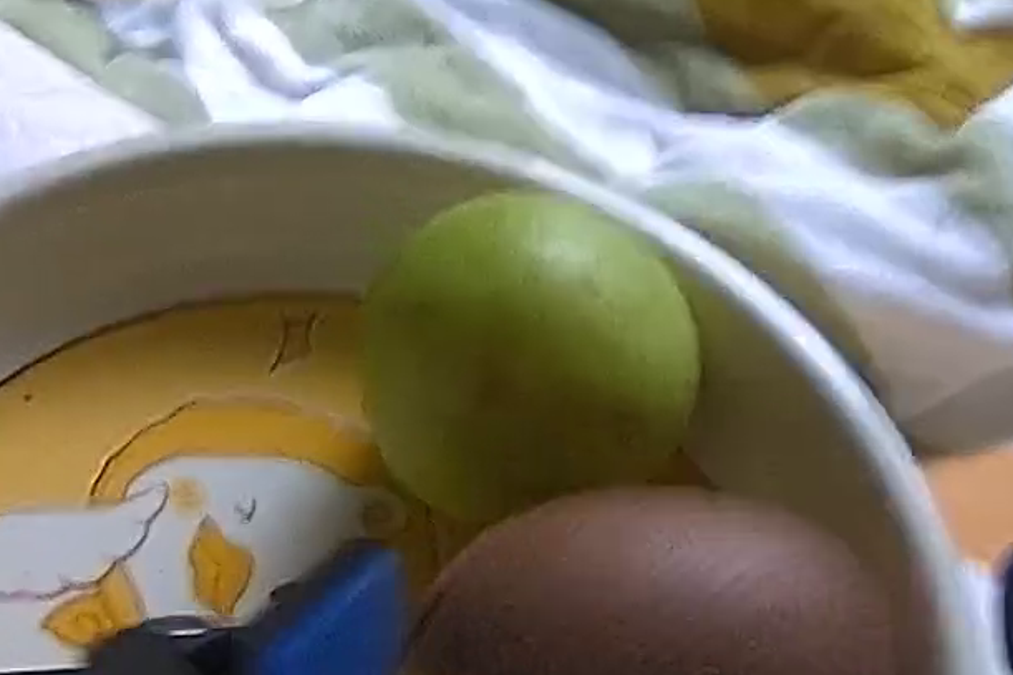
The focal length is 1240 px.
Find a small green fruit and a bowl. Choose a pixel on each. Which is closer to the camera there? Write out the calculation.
Small green fruit: at (529, 345), depth ≈ 16.6 cm
Bowl: at (96, 241), depth ≈ 19.3 cm
Comparison: 16.6 < 19.3
Answer: small green fruit
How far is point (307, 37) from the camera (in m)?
0.537
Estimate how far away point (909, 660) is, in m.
0.161
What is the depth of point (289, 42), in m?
0.532
